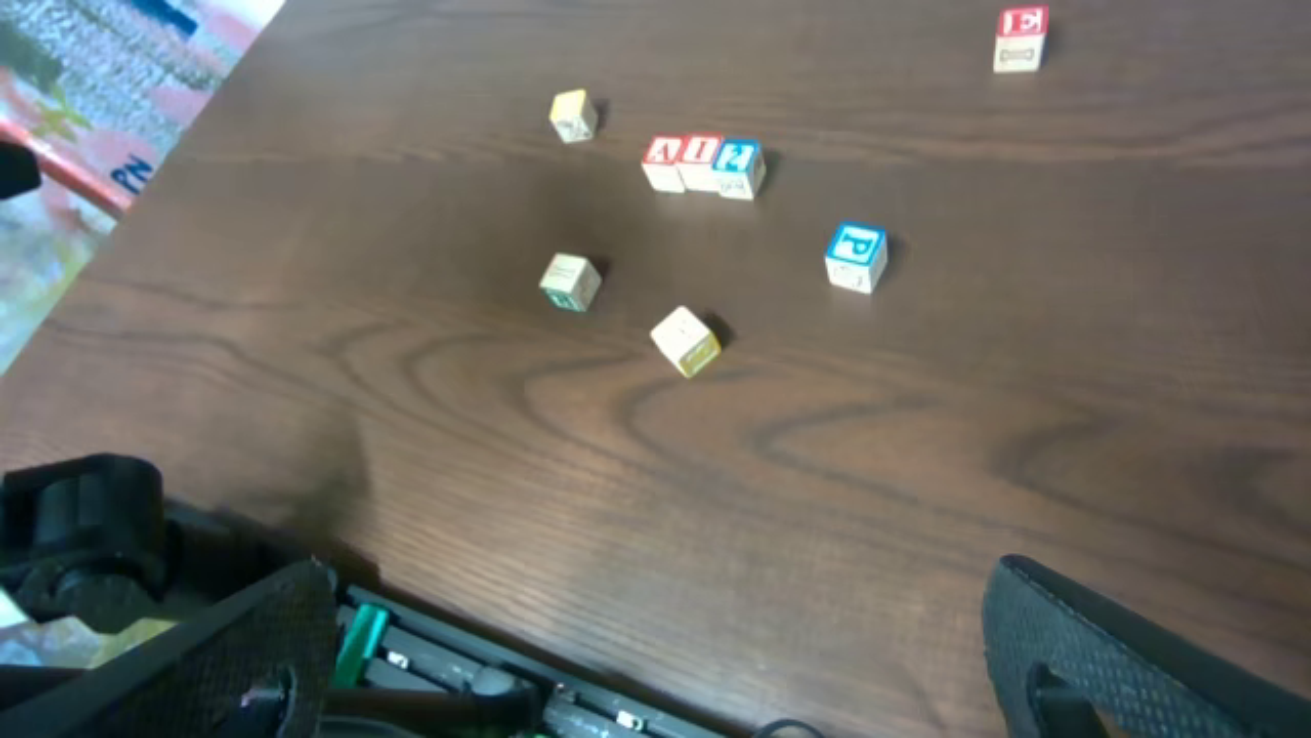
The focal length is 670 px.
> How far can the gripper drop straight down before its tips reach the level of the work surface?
293 mm
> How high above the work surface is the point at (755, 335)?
0 mm
